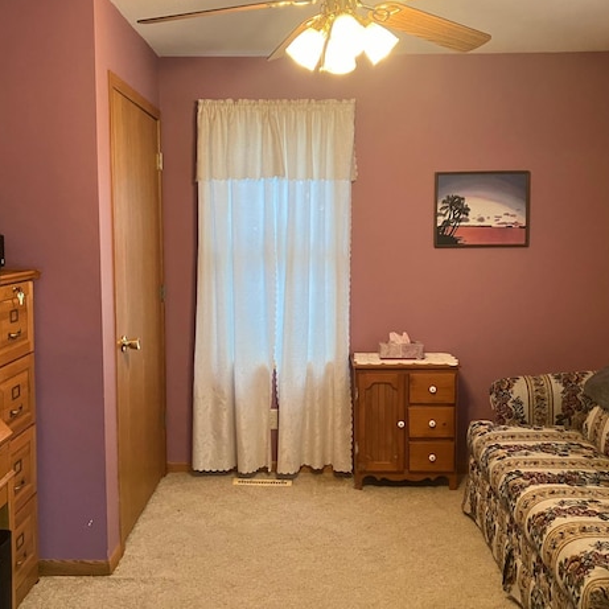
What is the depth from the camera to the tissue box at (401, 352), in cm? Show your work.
Edge pixels: (378, 351), (424, 351)
Physical size across the line of sight ≈ 25.9 cm
Apparent size = 424 − 378 = 46 px
Focal length ≈ 700 px
Depth = focal length × physical size / apparent size = 700 × 25.9 / 46 = 394.1 cm
